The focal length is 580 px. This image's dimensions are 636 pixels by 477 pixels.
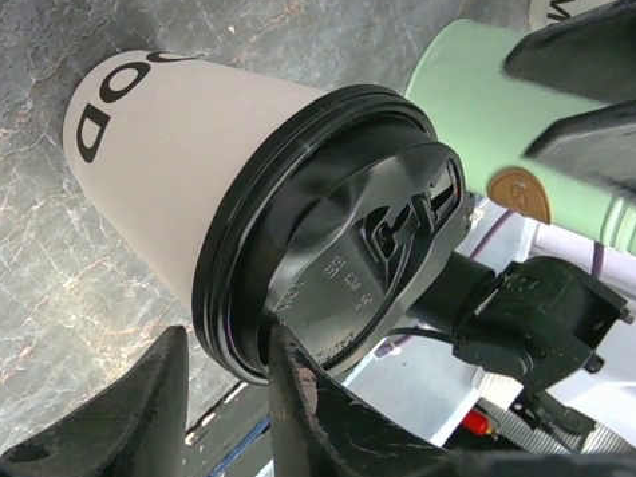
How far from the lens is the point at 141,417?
8.3 cm

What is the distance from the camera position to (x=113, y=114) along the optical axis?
17.5 centimetres

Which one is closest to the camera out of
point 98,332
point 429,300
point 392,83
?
point 98,332

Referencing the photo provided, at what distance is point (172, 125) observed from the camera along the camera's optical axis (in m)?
0.159

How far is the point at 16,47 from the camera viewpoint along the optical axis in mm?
177

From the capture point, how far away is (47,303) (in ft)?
0.743

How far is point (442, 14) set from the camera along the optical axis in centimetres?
38.2

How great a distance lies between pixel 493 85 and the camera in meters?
0.362

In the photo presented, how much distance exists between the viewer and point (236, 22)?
248 millimetres

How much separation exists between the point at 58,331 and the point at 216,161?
143 millimetres

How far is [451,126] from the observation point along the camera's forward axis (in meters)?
0.376

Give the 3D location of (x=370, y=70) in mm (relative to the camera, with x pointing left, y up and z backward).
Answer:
(-28, 96, -344)

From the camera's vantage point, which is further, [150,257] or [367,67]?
[367,67]

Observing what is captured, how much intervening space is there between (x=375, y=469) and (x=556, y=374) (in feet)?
1.238

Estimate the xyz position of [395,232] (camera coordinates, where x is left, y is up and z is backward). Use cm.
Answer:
(-2.0, 0.1, -16.1)

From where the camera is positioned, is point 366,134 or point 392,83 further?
point 392,83

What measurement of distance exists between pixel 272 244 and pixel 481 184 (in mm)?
276

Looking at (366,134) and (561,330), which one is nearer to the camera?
(366,134)

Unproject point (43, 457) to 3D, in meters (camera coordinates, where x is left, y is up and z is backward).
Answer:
(0.033, -0.026, -0.064)

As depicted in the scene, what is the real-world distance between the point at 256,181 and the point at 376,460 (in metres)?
0.077

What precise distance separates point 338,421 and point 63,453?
3.9 cm

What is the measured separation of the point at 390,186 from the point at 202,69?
7.5 centimetres

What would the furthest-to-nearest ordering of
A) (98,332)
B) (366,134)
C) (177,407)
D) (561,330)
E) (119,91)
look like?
(561,330)
(98,332)
(119,91)
(366,134)
(177,407)
